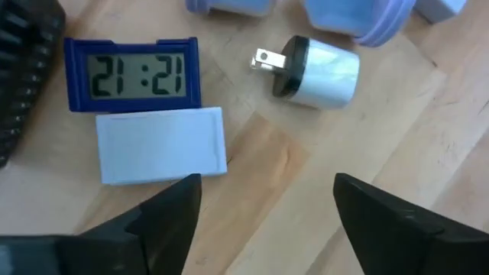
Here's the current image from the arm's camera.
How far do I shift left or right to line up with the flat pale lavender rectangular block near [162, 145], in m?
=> 0.051 m left
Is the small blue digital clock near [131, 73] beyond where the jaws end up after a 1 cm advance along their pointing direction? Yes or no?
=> Yes
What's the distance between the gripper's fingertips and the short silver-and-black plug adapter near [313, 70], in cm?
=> About 5.6 cm
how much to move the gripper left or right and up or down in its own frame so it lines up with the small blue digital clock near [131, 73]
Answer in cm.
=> 6.5 cm left and 4.5 cm up
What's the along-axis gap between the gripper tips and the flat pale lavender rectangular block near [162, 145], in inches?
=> About 0.6 in
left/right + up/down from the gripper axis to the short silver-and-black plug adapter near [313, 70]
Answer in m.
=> 0.021 m right and 0.046 m up
